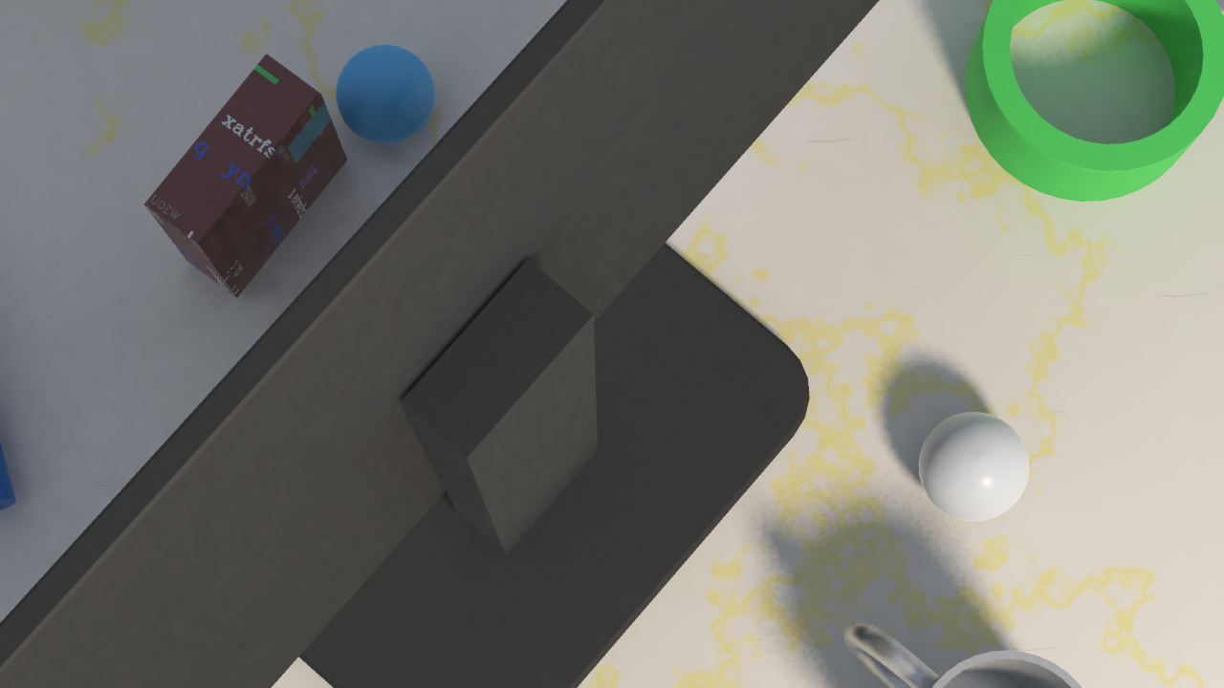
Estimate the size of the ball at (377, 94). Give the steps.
Real size ≈ 3.9 cm
Endpoints: (336, 94), (434, 94)
Apparent size = 434 - 336 = 98 px
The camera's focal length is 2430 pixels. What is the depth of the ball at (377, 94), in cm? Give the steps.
Depth = focal length · real size / apparent size = 2430 · 3.9 / 98 = 96.7 cm
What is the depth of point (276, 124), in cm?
90.1
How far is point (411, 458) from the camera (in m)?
0.785
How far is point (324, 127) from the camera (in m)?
0.936
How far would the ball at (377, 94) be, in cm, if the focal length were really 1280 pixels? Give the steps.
Depth = focal length · real size / apparent size = 1280 · 3.9 / 98 = 50.9 cm
